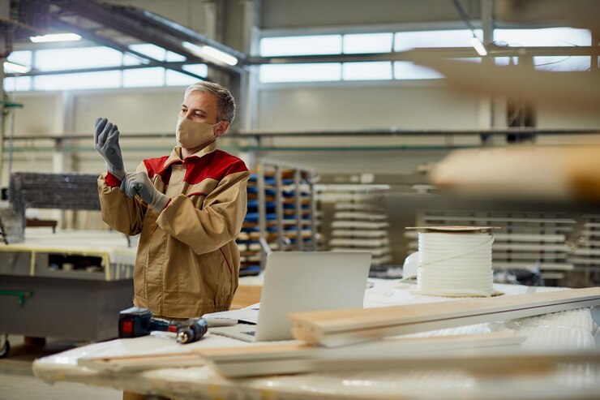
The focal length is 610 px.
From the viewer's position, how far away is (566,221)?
59cm

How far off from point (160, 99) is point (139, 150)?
123 cm

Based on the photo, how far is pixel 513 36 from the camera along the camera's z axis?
531mm

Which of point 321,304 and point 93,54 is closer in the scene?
point 321,304

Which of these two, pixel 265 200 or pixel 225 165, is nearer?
pixel 225 165

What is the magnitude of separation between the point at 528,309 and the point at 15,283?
4.80m

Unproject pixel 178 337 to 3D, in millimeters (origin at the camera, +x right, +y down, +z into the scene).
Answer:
(-334, 380, 1688)

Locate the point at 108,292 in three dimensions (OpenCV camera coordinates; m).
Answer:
(-1.69, 0.81, 5.39)

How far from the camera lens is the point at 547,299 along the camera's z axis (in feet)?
7.57

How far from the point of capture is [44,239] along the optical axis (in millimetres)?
6004

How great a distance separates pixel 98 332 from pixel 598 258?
8.07 meters

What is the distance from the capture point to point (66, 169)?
14008 mm

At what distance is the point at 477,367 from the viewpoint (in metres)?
0.84

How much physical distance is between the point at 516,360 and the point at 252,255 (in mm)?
6567

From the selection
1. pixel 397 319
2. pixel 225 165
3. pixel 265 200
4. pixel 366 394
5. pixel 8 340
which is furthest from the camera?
pixel 265 200

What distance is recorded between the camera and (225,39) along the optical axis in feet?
41.7

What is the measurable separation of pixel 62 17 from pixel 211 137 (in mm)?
7615

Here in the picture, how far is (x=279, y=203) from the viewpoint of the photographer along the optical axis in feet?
26.2

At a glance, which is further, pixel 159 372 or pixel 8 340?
pixel 8 340

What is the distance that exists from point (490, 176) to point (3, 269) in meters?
5.53

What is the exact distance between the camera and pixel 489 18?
0.61 meters

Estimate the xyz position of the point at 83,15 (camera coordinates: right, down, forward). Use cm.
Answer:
(-283, -240, 801)

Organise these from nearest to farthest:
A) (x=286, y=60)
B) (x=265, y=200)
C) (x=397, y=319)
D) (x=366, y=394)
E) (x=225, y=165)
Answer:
(x=366, y=394)
(x=397, y=319)
(x=225, y=165)
(x=265, y=200)
(x=286, y=60)
